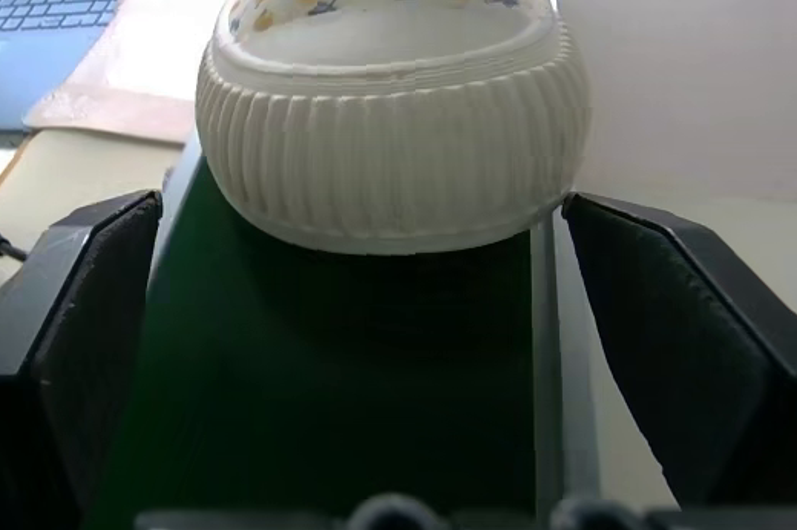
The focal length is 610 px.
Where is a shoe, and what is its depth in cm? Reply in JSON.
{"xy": [394, 100], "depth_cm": 9.6}
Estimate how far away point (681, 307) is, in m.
0.072
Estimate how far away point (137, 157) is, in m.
0.256
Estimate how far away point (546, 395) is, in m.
0.097
